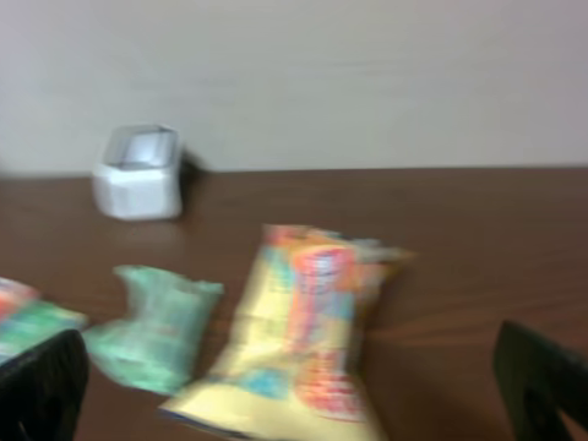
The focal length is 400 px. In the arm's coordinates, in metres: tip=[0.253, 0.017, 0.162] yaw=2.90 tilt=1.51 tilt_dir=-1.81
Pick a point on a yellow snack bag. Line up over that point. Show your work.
Yellow snack bag: at (278, 392)
Spot straight below the gripper: below the picture
Offset right in the picture ≈ -0.011 m
Offset up in the picture ≈ 0.084 m
Picture right, in the arm's axes = (cos(yaw), sin(yaw)) = (cos(2.90), sin(2.90)) = (-0.971, 0.239)
Picture up, in the arm's axes = (-sin(yaw), cos(yaw)) = (-0.239, -0.971)
Move = offset right · picture right + offset up · picture up = -0.011 · (-0.971, 0.239) + 0.084 · (-0.239, -0.971) = (-0.009, -0.084) m
Goal = tip + move = (0.253, 0.017) + (-0.009, -0.084) = (0.244, -0.067) m
Length of the move = √((-0.009)² + (-0.084)²) = 0.084 m
Lined up before moving (within 0.02 m)? 0.084 ≥ 0.02, so no
